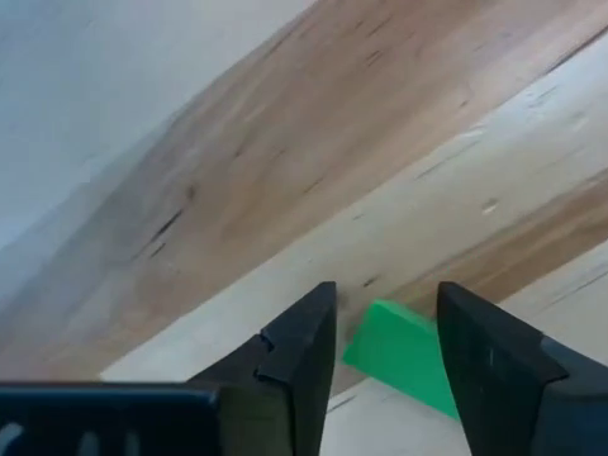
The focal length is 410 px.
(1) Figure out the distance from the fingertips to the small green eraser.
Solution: 13 mm
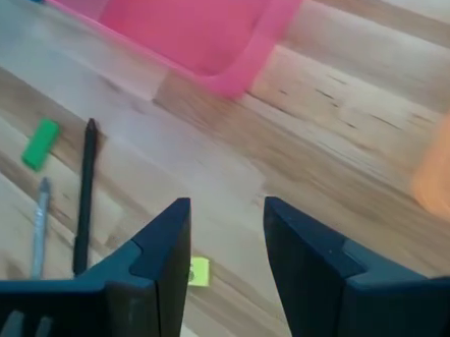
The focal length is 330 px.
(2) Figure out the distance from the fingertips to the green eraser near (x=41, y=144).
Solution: 257 mm
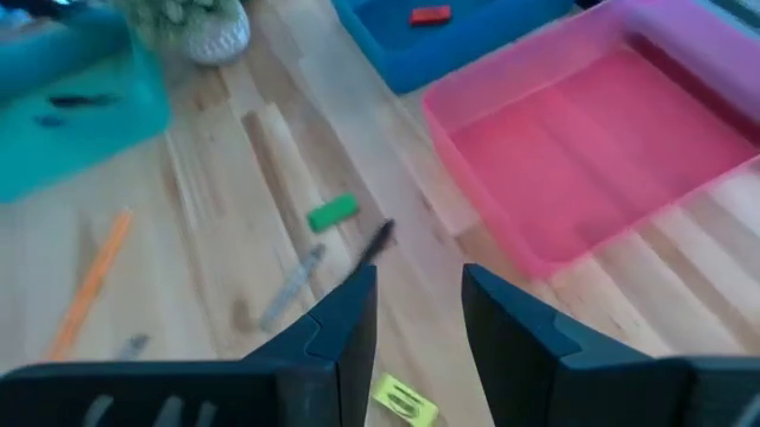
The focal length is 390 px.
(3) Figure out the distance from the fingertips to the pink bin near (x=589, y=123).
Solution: 342 mm
